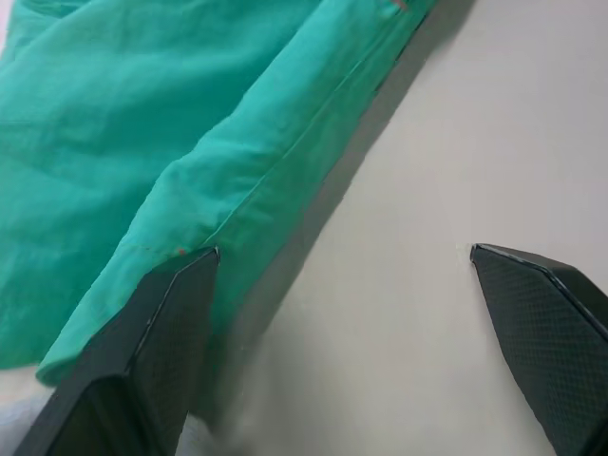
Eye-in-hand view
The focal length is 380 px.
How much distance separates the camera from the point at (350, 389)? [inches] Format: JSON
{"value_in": 4}

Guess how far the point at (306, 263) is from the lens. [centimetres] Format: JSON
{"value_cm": 13}

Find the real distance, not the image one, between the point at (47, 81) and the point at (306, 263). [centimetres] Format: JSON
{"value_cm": 11}

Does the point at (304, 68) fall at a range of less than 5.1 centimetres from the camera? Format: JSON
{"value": false}

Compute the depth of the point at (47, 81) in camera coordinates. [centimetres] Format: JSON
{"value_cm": 13}

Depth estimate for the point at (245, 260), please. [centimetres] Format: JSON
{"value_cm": 11}

